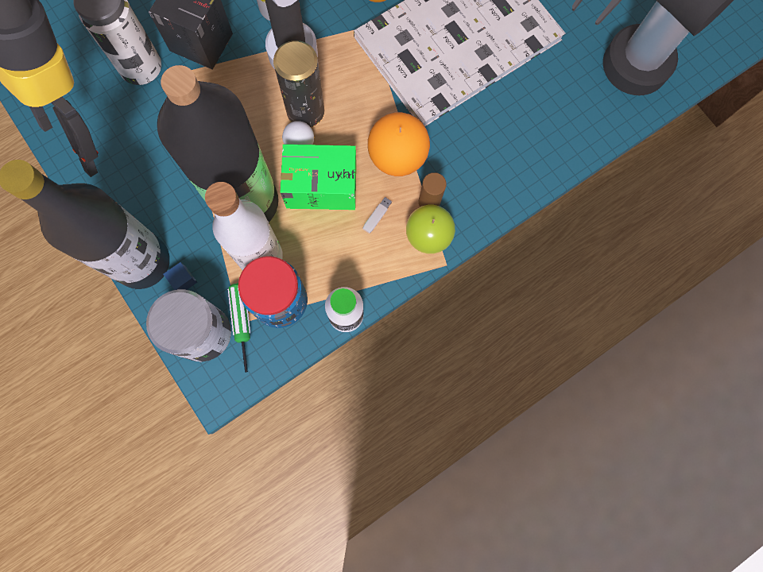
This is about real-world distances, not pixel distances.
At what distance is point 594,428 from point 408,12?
647mm

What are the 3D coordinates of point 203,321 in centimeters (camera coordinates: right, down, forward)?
(-20.1, 4.0, 70.3)

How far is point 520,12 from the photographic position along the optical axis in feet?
2.943

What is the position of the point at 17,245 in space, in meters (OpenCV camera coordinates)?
(-0.856, -0.094, 1.468)

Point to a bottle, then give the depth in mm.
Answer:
[240, 226], 657 mm

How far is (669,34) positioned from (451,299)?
2.596ft

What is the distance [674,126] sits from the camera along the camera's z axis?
5.147 feet

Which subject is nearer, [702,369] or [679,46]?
[702,369]

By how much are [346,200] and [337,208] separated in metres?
0.035

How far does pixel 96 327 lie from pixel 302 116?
2.872 ft

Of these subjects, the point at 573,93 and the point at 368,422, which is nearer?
the point at 573,93

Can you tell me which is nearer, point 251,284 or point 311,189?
point 251,284

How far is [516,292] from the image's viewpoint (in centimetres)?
147.3

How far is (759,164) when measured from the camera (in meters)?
1.553

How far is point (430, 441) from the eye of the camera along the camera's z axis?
139.9 cm

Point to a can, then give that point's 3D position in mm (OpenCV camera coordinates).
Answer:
[300, 82], at (-98, -245, 748)

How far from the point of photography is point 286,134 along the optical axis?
0.828 m

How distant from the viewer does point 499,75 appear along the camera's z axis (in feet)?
2.901

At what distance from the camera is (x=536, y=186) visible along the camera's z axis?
86.2 cm
